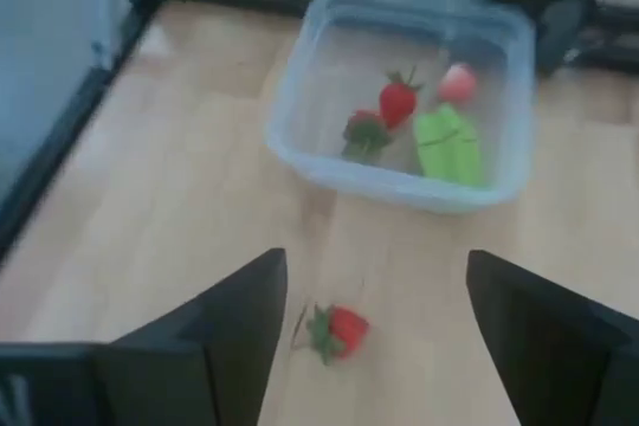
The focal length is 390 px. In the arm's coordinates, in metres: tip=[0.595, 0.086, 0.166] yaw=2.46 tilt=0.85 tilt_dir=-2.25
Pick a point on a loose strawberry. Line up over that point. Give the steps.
Loose strawberry: at (337, 329)
Going straight down, the gripper lands at: (353, 357)
Offset right in the image ≈ -0.010 m
Offset up in the image ≈ 0.017 m
Image right, in the arm's axes = (cos(yaw), sin(yaw)) = (cos(2.46), sin(2.46)) = (-0.777, 0.630)
Image up, in the arm's axes = (-sin(yaw), cos(yaw)) = (-0.630, -0.777)
Move = offset right × image right + offset up × image up = -0.010 × (-0.777, 0.630) + 0.017 × (-0.630, -0.777) = (-0.003, -0.020) m
Target = tip + move = (0.595, 0.086) + (-0.003, -0.020) = (0.592, 0.066) m
Length of the move = √((-0.003)² + (-0.020)²) = 0.02022 m
Lined up before the move (within 0.02 m)? 0.02022 ≥ 0.02, so no
